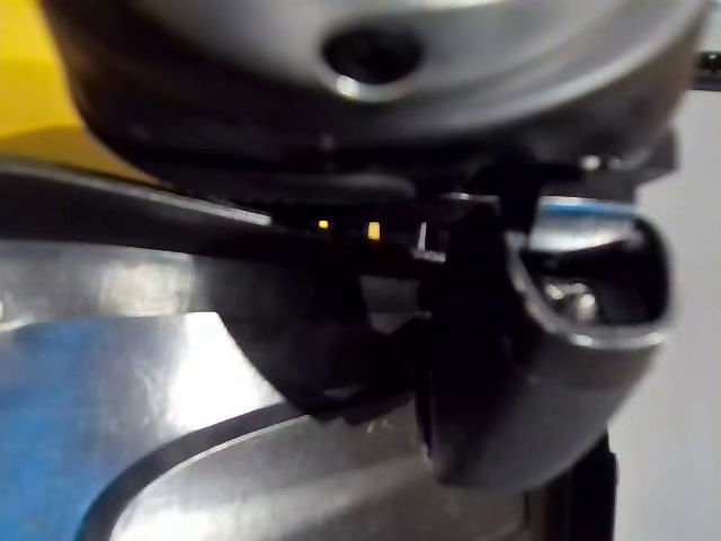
Need to know how much deeper the spot at (296, 345) is than the spot at (181, 234). In cm, please. Just the number.
2.2

Is the spot at (372, 494) in front of the spot at (119, 171), as seen from the camera? Reply YES or NO.
NO

Along the viewing direction, how far away is the spot at (365, 497)? In cm, please. Just the number.
11.9

What depth does the camera see the spot at (548, 467) at? In cm, please. Just the number.
6.7

How far does the camera sit from the spot at (569, 364)? In cm, please. Just the number.
5.0

I'm wondering how far the spot at (181, 234) is from the spot at (296, 345). In cm, please. Just the number.
4.3

What distance separates the spot at (569, 364) from the spot at (372, 494)? In cm, please. Just the number.
9.8

Measure how far the spot at (119, 171) and the spot at (548, 467) are from each other. In cm, please. Just the number.
11.5

